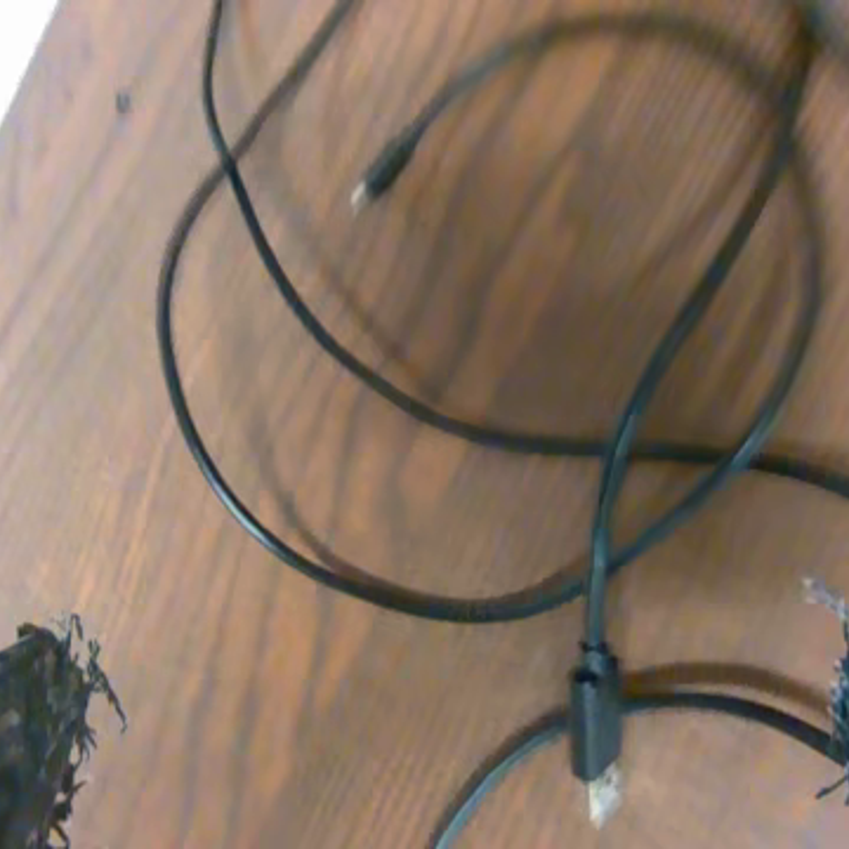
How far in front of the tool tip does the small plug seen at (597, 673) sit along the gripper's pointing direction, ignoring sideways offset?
8.0 centimeters
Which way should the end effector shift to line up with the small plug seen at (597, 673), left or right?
Right
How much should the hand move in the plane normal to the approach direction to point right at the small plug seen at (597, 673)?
Right by 4.0 centimeters, down by 7.0 centimeters
